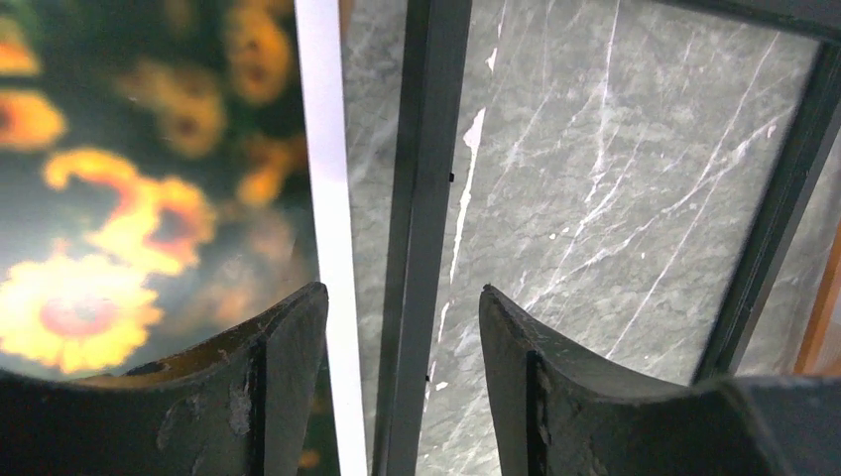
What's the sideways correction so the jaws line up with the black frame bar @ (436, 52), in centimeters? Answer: 1.3 cm right
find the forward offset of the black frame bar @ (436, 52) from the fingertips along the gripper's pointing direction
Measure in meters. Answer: 0.098 m
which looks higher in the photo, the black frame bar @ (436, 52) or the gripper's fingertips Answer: the black frame bar @ (436, 52)
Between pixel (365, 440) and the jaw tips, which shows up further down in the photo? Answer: pixel (365, 440)
